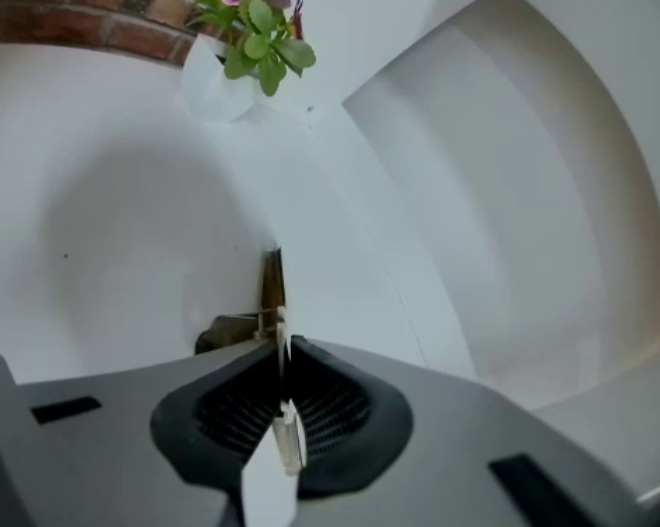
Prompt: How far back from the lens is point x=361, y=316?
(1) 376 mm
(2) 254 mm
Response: (2)

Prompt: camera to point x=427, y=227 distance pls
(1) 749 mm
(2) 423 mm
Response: (2)

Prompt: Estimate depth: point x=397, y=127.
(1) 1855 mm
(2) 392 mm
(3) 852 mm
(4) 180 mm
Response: (2)

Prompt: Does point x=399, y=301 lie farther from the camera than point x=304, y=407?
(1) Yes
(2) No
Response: (1)

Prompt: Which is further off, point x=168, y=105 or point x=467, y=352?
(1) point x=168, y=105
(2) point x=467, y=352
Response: (2)

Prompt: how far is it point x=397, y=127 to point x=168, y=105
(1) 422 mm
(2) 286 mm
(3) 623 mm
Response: (1)

